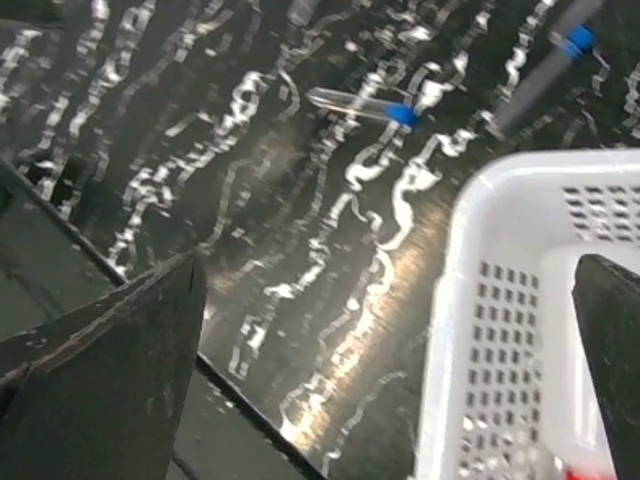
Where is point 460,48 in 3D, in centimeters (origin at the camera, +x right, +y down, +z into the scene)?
(9.8, -13.4, 43.0)

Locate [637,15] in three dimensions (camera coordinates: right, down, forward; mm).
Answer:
(200, -141, 372)

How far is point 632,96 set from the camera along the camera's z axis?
367 millimetres

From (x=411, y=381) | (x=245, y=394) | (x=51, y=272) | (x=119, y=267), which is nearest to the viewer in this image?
(x=411, y=381)

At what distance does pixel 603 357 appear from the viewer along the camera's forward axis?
126 mm

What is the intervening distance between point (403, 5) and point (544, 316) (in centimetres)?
25.1

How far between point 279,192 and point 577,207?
0.795 ft

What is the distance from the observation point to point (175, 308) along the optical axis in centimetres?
13.4

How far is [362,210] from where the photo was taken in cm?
44.9

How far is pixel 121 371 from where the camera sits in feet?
0.36

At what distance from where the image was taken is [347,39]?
1.571ft

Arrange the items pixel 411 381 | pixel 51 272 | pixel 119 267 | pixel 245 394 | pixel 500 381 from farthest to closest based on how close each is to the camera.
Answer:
pixel 51 272 > pixel 119 267 > pixel 245 394 > pixel 411 381 > pixel 500 381

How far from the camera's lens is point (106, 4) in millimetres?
625

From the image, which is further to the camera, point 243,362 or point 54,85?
point 54,85

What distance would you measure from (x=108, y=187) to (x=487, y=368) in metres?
0.39

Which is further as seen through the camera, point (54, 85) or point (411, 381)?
point (54, 85)

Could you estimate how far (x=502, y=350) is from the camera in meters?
0.33

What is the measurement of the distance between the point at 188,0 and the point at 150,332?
51.2cm

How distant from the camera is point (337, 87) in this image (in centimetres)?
47.6

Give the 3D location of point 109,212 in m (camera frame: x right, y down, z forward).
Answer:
(-0.179, -0.025, 0.572)

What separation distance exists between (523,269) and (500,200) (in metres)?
0.06

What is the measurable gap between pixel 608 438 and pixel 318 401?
0.33 metres
